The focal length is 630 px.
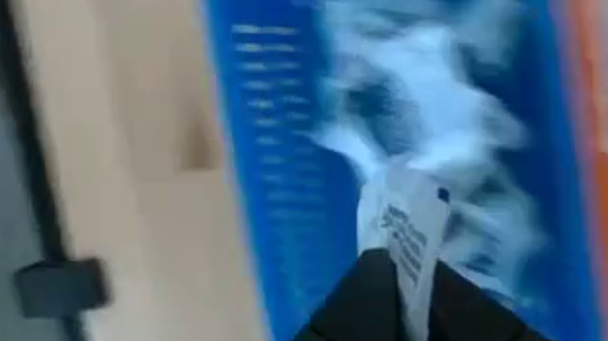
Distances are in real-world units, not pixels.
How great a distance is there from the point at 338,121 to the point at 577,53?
0.092m

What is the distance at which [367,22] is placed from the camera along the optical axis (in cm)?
23.8

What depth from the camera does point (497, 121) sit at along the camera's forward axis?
23.9cm

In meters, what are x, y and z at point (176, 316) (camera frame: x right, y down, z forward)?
(-0.062, 0.071, 0.310)

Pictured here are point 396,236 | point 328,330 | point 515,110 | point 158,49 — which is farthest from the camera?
point 158,49

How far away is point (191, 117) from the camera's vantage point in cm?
29.0

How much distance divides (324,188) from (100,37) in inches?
5.06

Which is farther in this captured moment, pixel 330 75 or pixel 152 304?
pixel 152 304

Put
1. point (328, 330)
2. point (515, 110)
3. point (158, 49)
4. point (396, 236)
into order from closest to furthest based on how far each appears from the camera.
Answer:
1. point (328, 330)
2. point (396, 236)
3. point (515, 110)
4. point (158, 49)

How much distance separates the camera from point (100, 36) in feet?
0.981

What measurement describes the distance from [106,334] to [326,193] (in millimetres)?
144

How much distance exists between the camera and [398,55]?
23.7 cm

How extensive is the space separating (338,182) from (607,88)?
111 millimetres

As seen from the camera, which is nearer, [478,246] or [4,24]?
[478,246]

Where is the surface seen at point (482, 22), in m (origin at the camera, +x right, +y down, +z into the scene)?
(0.068, -0.056, 0.236)

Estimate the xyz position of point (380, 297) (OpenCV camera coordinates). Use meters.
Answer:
(0.010, 0.017, 0.083)

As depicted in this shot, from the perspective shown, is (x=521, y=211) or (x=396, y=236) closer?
(x=396, y=236)

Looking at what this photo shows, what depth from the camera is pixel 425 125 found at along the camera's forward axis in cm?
23.6

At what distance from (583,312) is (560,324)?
2.3cm

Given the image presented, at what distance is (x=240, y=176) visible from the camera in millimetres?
223

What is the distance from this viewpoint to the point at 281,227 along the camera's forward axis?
24.1cm

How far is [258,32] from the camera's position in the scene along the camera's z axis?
240mm
